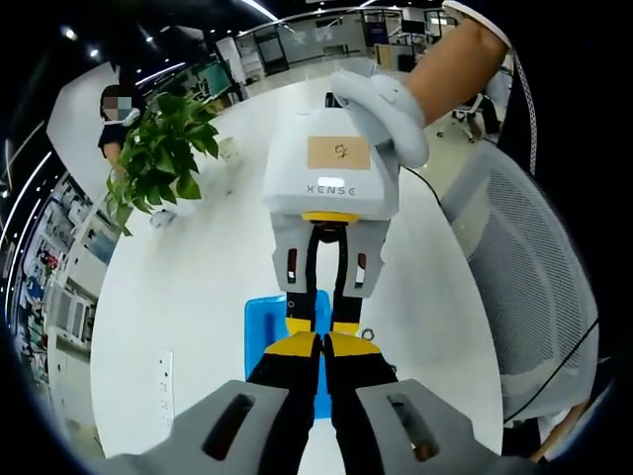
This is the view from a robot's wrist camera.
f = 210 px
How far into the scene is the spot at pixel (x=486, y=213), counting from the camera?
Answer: about 28.4 cm
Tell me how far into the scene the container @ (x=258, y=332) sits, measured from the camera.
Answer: about 27.8 cm
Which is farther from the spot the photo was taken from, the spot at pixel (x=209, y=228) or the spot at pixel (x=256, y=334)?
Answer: the spot at pixel (x=209, y=228)
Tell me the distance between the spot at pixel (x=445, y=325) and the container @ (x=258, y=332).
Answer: about 27.4 cm
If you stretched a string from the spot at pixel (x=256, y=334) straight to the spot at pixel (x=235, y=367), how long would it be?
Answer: about 8.2 cm
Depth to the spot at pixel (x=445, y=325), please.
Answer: about 24.4 cm
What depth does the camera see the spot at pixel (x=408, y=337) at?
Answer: about 24.9 cm
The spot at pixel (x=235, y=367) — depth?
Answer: about 27.0 cm
